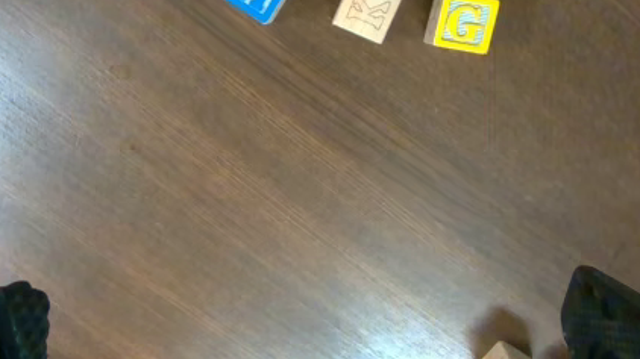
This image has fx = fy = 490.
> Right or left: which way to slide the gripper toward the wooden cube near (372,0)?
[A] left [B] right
[B]
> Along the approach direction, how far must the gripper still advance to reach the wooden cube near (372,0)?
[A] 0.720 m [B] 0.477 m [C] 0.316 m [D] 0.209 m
[D]
